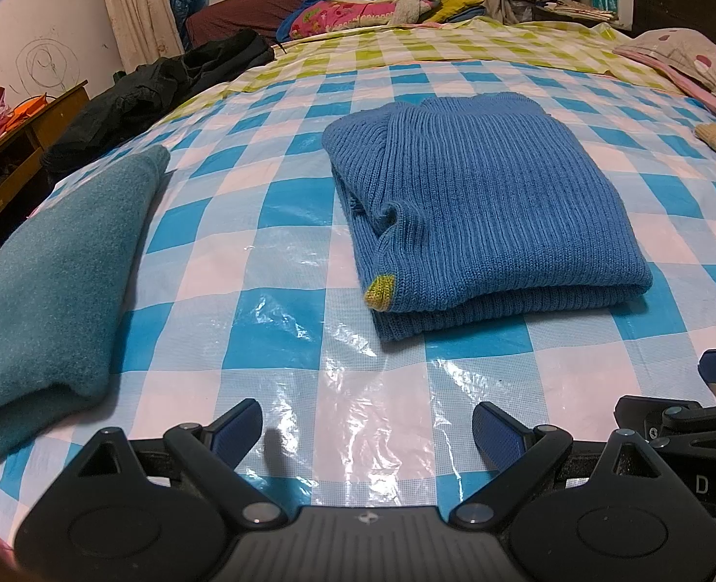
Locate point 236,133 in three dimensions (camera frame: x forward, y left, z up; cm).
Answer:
(42.3, 15.7, 20.6)

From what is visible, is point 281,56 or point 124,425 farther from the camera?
point 281,56

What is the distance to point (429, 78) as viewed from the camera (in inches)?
19.06

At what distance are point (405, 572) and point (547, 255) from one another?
15.9 centimetres

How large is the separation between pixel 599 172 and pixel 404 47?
65.8 cm

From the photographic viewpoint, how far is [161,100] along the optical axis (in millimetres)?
656

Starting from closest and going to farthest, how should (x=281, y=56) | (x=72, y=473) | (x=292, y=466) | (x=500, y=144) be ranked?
1. (x=72, y=473)
2. (x=292, y=466)
3. (x=500, y=144)
4. (x=281, y=56)

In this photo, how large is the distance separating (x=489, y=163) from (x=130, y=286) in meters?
0.279

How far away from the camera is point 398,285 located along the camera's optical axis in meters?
0.166

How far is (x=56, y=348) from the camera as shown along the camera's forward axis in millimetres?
160

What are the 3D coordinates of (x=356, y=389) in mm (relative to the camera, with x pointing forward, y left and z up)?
(171, 1, -48)

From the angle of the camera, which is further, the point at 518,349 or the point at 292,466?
the point at 518,349

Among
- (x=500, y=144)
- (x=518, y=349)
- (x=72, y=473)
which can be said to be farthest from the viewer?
(x=500, y=144)

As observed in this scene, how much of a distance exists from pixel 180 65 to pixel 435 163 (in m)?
0.860

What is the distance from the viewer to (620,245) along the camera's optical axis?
0.531ft

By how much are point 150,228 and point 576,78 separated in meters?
0.701

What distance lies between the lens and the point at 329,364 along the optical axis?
0.600 ft

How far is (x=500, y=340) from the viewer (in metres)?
0.175

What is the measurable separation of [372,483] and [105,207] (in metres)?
0.295

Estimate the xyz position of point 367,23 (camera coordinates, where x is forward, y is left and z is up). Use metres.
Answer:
(1.350, -0.035, 1.249)

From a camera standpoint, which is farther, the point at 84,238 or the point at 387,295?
the point at 84,238

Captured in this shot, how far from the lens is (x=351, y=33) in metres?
1.016

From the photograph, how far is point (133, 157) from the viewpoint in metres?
0.316
